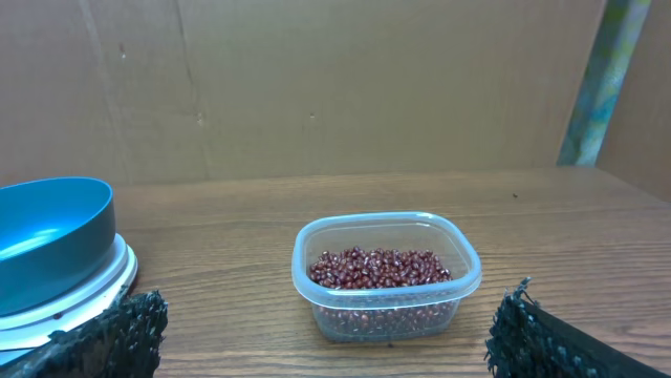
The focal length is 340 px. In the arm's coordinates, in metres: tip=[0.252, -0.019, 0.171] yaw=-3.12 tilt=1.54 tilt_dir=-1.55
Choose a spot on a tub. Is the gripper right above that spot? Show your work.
Tub: at (388, 309)
Going straight down, the gripper lands: below the picture
Gap right in the picture ≈ 0.039 m
Gap up in the picture ≈ 0.118 m
Picture right, in the arm's axes = (cos(yaw), sin(yaw)) = (cos(-3.12), sin(-3.12)) = (-1.000, -0.022)
Picture up, in the arm's axes = (-sin(yaw), cos(yaw)) = (0.022, -1.000)
Move = gap right * picture right + gap up * picture up = 0.039 * (-1.000, -0.022) + 0.118 * (0.022, -1.000) = (-0.036, -0.119) m
Target = tip + move = (0.252, -0.019) + (-0.036, -0.119) = (0.216, -0.138) m
Distance to move = sqrt((-0.036)^2 + (-0.119)^2) = 0.124 m
Lined up (within 0.02 m)? 0.124 >= 0.02, so no
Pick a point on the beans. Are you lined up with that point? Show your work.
Beans: at (380, 267)
Going straight down, the gripper lands: below the picture
Gap right in the picture ≈ 0.041 m
Gap up in the picture ≈ 0.183 m
Picture right, in the arm's axes = (cos(yaw), sin(yaw)) = (cos(-3.12), sin(-3.12)) = (-1.000, -0.022)
Picture up, in the arm's axes = (-sin(yaw), cos(yaw)) = (0.022, -1.000)
Move = gap right * picture right + gap up * picture up = 0.041 * (-1.000, -0.022) + 0.183 * (0.022, -1.000) = (-0.037, -0.184) m
Target = tip + move = (0.252, -0.019) + (-0.037, -0.184) = (0.215, -0.203) m
Distance to move = sqrt((-0.037)^2 + (-0.184)^2) = 0.188 m
Lined up (within 0.02 m)? 0.188 >= 0.02, so no
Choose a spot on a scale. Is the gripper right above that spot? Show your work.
Scale: at (106, 286)
Going straight down, the gripper lands: below the picture
Gap right in the picture ≈ -0.228 m
Gap up in the picture ≈ 0.186 m
Picture right, in the arm's axes = (cos(yaw), sin(yaw)) = (cos(-3.12), sin(-3.12)) = (-1.000, -0.022)
Picture up, in the arm's axes = (-sin(yaw), cos(yaw)) = (0.022, -1.000)
Move = gap right * picture right + gap up * picture up = -0.228 * (-1.000, -0.022) + 0.186 * (0.022, -1.000) = (0.232, -0.181) m
Target = tip + move = (0.252, -0.019) + (0.232, -0.181) = (0.484, -0.200) m
Distance to move = sqrt(0.232^2 + (-0.181)^2) = 0.294 m
Lined up (within 0.02 m)? 0.294 >= 0.02, so no
